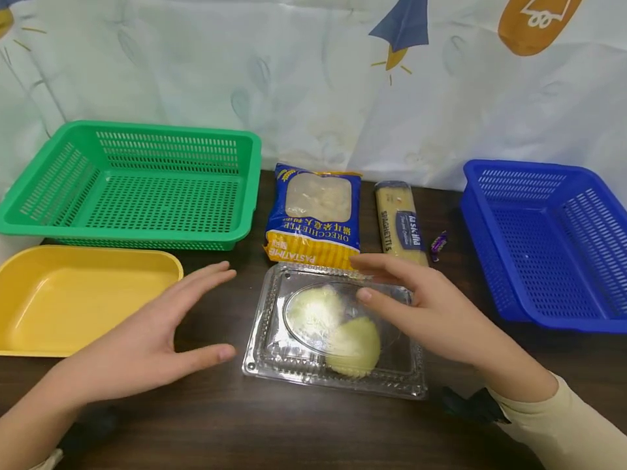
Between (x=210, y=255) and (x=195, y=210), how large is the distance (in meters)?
0.115

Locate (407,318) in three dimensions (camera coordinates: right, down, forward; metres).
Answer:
(0.087, 0.086, 0.282)

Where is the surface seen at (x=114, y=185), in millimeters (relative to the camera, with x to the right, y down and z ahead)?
(-386, -108, 580)

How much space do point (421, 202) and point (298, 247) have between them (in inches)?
13.69

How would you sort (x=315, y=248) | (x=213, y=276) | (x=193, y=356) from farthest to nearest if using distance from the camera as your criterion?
(x=315, y=248), (x=213, y=276), (x=193, y=356)

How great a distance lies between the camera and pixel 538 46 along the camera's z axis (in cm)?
40.4

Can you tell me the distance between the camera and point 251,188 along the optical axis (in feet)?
1.580

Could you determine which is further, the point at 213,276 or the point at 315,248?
the point at 315,248

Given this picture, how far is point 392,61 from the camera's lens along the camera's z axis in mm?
432

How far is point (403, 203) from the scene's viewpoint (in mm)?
604

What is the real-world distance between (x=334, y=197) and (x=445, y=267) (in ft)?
0.822

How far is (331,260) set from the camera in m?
0.508

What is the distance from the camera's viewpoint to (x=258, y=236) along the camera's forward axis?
0.563m

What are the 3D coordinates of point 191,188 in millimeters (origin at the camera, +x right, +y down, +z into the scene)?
(-243, -102, 596)

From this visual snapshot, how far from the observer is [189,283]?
12.26 inches

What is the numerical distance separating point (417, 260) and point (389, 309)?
0.261m

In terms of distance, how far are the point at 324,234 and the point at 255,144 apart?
0.722 feet

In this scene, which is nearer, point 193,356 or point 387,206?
point 193,356

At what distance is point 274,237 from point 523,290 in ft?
1.224

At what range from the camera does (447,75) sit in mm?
487

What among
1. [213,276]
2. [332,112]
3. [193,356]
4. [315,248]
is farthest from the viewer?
[332,112]

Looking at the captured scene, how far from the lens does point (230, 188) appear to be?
612 millimetres
